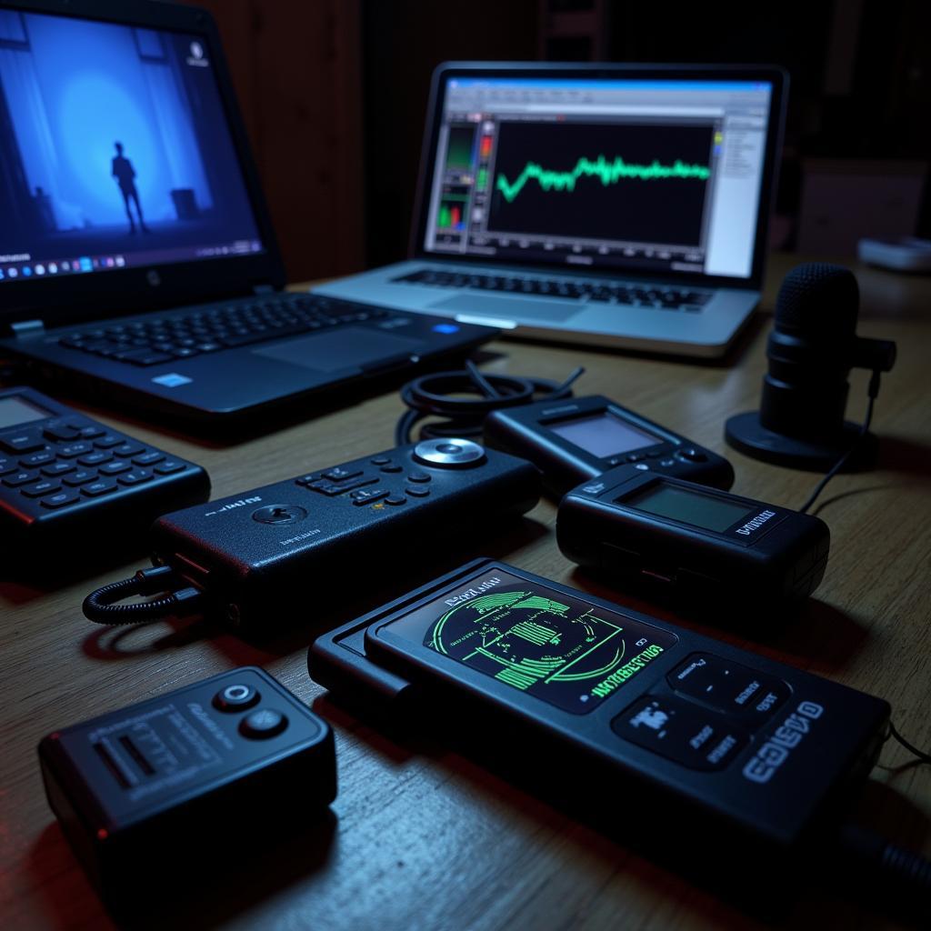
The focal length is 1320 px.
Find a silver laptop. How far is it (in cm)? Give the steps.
Location: (591, 204)
Endpoints: (315, 289), (774, 178)
Size in pixels = √((774 - 315)² + (289 - 178)²) = 472 px
Physical size ≈ 36.0 cm
Depth = focal length · physical size / size in pixels = 1320 · 36.0 / 472 = 100.7 cm
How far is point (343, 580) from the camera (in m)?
0.547
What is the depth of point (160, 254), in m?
0.858
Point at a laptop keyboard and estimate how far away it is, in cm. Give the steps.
Location: (218, 326)
Endpoints: (62, 344), (385, 310)
Size in pixels = √((385 - 62)² + (344 - 310)²) = 325 px
Physical size ≈ 20.2 cm
Depth = focal length · physical size / size in pixels = 1320 · 20.2 / 325 = 82.0 cm
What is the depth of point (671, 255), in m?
0.995
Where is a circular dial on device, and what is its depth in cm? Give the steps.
Location: (449, 452)
Endpoints: (414, 451), (484, 453)
Size in pixels = √((484 - 414)² + (453 - 451)²) = 70 px
Physical size ≈ 3.3 cm
Depth = focal length · physical size / size in pixels = 1320 · 3.3 / 70 = 62.2 cm
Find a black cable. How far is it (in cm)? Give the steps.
Location: (473, 405)
Endpoints: (400, 417), (583, 371)
Size in pixels = √((583 - 400)² + (417 - 371)²) = 189 px
Physical size ≈ 10.4 cm
Depth = focal length · physical size / size in pixels = 1320 · 10.4 / 189 = 72.6 cm
